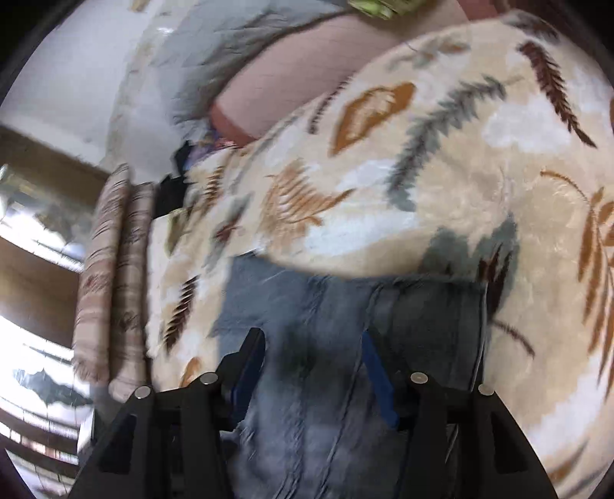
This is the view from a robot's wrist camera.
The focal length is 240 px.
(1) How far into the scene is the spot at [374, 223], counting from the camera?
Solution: About 20 cm from the camera.
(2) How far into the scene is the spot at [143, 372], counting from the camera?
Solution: About 48 cm from the camera.
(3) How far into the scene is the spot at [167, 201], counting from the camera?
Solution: About 68 cm from the camera.
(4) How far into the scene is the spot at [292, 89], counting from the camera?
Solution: About 41 cm from the camera.
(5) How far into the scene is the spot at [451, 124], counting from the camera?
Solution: About 16 cm from the camera.
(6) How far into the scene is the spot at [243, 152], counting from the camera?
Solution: About 55 cm from the camera.
